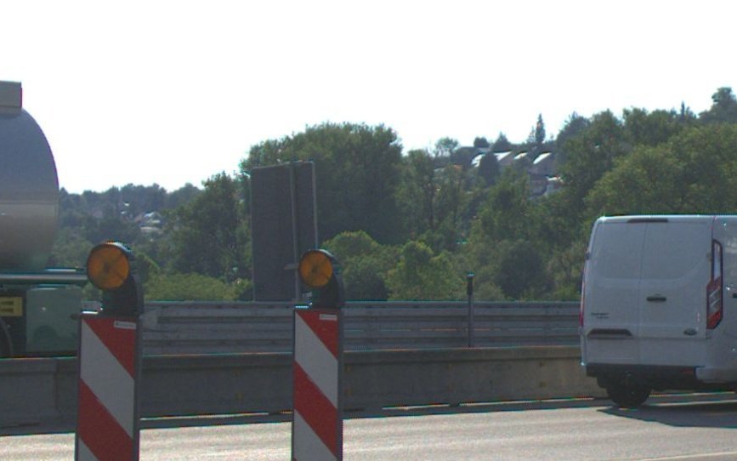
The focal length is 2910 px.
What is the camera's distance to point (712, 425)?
87.2ft

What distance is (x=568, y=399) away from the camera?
101 feet

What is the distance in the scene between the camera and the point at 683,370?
28.3 m

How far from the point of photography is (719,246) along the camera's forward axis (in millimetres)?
28684

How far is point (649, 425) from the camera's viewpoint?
85.7 ft

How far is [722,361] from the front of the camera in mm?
28573

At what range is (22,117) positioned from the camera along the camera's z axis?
103 feet

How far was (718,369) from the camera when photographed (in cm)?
2856
